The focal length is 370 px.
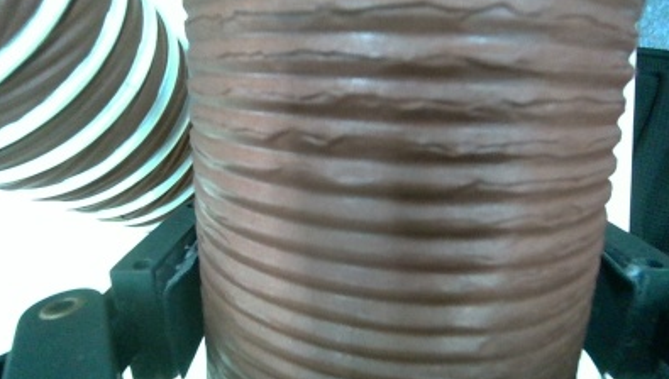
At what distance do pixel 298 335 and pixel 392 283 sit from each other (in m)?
0.02

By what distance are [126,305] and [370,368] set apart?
0.04m

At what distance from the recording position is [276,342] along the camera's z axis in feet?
0.18

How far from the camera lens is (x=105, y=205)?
137 millimetres

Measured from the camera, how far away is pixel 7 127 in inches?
3.53

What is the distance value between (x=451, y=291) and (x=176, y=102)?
0.12 meters

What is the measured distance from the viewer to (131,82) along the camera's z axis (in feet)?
0.36

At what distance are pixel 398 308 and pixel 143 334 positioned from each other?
0.05m

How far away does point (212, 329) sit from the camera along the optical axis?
66mm

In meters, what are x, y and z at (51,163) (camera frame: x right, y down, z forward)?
(-0.080, -0.007, 0.104)

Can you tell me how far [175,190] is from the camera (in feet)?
0.50

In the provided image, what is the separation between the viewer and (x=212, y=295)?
0.208ft

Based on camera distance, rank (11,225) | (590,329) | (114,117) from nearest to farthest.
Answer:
(590,329)
(114,117)
(11,225)

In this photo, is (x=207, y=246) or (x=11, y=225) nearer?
(x=207, y=246)

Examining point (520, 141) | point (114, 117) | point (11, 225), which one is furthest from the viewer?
point (11, 225)

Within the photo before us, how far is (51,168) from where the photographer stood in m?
0.11

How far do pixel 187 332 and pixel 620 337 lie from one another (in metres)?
0.08

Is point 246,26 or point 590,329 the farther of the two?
point 590,329

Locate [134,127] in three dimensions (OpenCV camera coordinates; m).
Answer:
(-0.063, -0.020, 0.117)

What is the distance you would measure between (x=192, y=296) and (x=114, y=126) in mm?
67

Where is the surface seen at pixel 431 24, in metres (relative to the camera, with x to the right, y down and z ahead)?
(0.011, -0.019, 0.041)

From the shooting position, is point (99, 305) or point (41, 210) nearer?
point (99, 305)

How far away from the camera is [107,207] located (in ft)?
0.45
